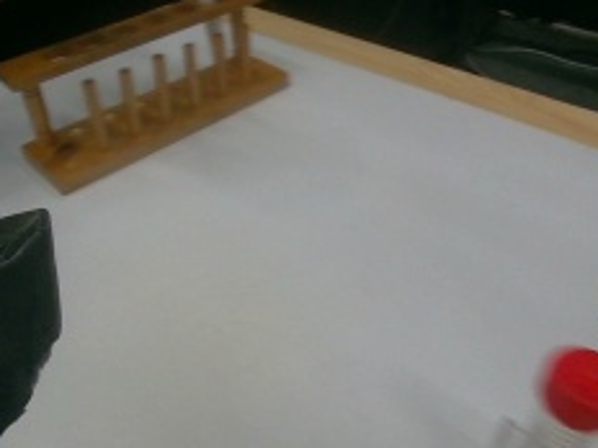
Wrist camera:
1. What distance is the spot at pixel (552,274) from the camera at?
Looks like 0.36m.
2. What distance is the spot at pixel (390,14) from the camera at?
Looks like 1.61m.
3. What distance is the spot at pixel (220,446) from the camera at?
Looks like 0.27m.
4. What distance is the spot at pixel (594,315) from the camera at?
Looks like 0.33m.
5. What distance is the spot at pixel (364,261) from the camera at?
Looks like 0.36m.
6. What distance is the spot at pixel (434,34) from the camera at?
Looks like 1.71m.
